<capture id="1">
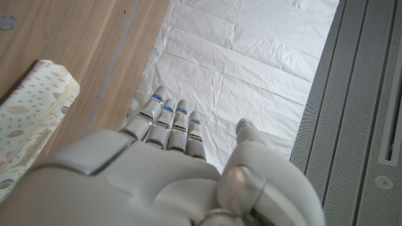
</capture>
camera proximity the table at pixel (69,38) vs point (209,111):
The table at pixel (69,38).
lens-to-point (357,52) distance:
124.5 centimeters.
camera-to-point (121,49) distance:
35.8 centimeters.
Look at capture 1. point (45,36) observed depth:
17.2 centimeters.
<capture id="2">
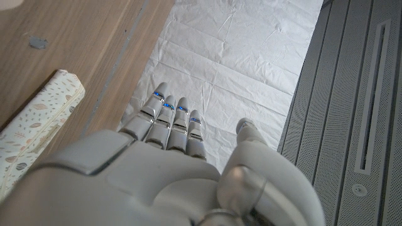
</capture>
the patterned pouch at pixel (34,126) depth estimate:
20.8 centimeters.
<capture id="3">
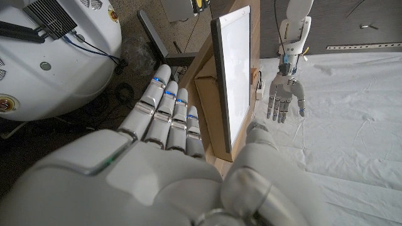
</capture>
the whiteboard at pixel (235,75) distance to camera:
31.3 centimeters.
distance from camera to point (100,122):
96.5 centimeters.
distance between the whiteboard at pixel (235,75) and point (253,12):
53.6 centimeters.
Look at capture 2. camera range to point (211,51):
74.6 centimeters.
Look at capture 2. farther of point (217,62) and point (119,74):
Point (217,62).
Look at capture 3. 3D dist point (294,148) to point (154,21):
140.0 centimeters.
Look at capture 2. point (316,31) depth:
179.4 centimeters.
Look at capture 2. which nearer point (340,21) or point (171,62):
Point (171,62).
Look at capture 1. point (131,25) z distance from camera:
37.0 centimeters.
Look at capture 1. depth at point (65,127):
26.2 centimeters.
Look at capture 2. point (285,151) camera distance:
154.7 centimeters.
